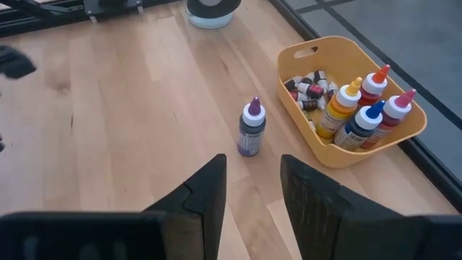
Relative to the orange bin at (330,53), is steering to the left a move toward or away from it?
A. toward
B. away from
B. away from
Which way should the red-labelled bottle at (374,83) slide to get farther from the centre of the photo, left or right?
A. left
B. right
B. right
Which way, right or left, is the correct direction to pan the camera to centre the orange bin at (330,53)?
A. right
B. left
A. right
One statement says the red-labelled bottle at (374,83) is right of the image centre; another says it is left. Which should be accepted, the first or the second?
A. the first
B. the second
A. the first
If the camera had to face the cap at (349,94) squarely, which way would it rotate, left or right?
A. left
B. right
B. right
